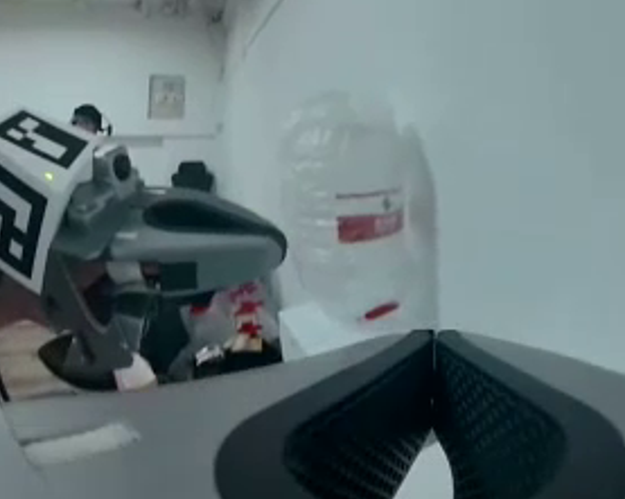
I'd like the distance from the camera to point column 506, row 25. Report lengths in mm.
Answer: About 427 millimetres.
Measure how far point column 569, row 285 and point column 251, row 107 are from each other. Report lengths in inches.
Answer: About 99.3 inches.
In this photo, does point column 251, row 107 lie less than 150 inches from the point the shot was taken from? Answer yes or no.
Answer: Yes.
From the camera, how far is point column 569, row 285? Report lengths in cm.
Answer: About 42.6 centimetres.
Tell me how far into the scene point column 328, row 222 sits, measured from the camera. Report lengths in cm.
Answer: About 70.5 centimetres.
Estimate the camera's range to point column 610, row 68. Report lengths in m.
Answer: About 0.285 metres.
